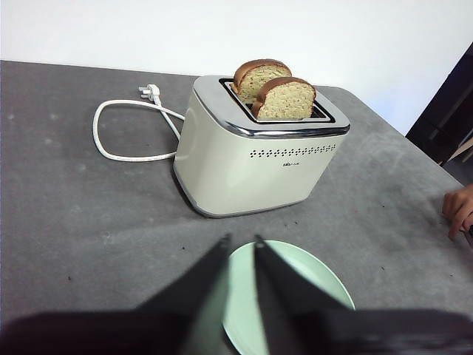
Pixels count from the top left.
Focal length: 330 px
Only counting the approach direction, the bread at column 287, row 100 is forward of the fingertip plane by 37 cm.
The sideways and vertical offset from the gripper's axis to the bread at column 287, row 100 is 6 cm right and 1 cm up.
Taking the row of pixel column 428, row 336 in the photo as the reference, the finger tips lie above it.
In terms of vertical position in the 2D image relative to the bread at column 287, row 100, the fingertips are further down.
